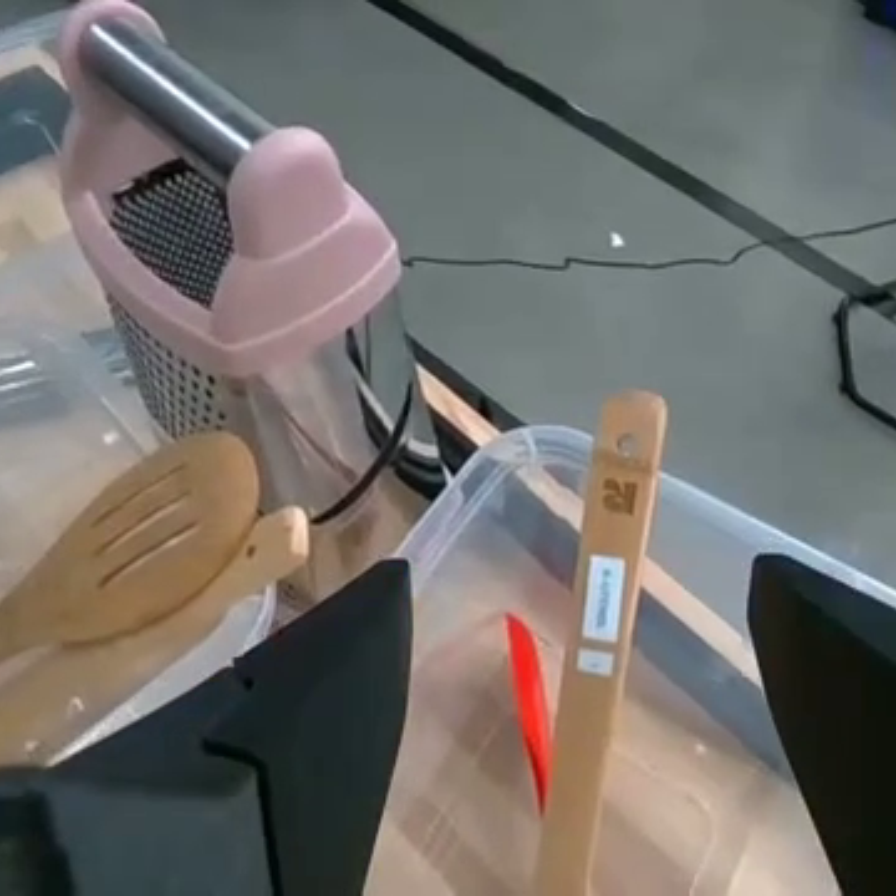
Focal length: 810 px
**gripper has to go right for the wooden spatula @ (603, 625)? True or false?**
True

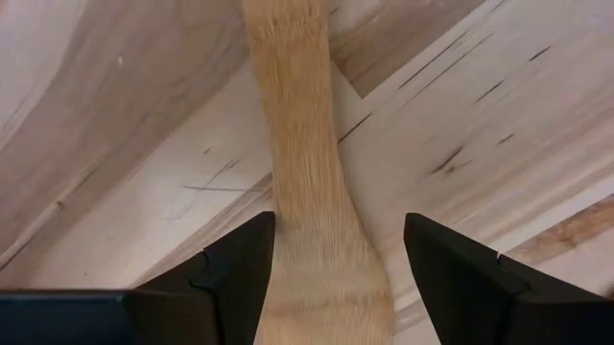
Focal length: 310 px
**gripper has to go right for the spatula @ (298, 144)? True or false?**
False

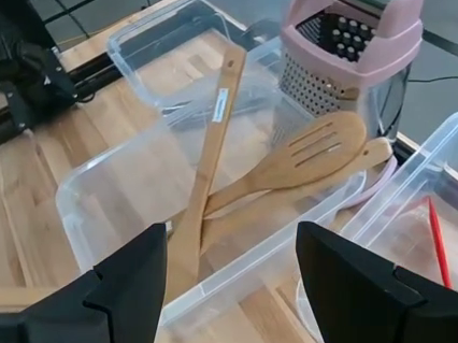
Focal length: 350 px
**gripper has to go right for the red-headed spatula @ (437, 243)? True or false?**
True

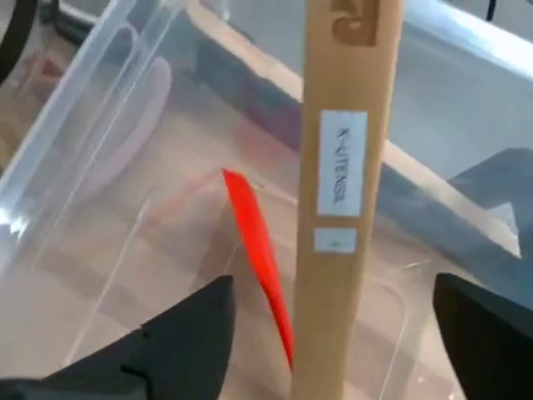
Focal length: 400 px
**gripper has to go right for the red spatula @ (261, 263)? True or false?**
False

